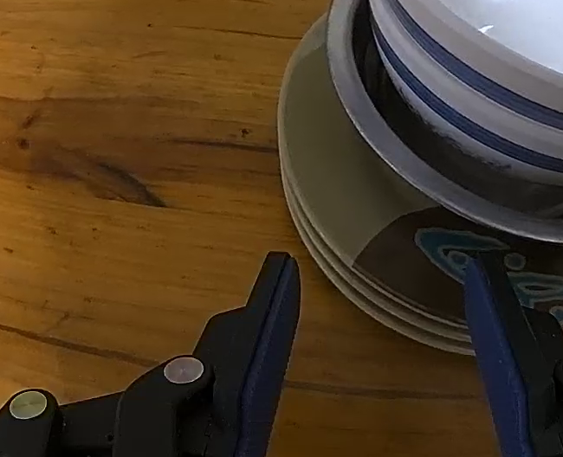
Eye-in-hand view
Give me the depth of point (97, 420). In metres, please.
about 0.078 m

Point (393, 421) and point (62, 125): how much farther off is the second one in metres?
about 0.047 m

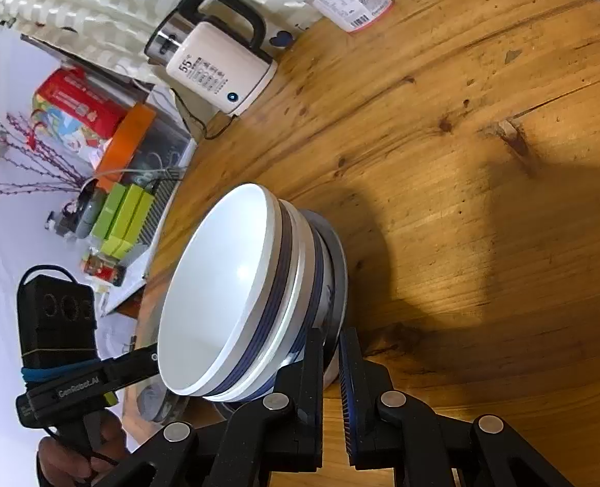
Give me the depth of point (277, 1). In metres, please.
about 0.496 m

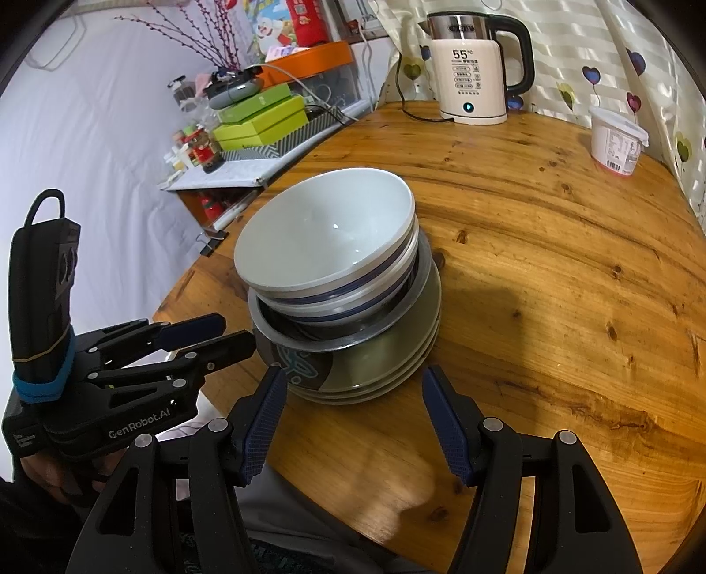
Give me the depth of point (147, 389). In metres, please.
about 0.092 m

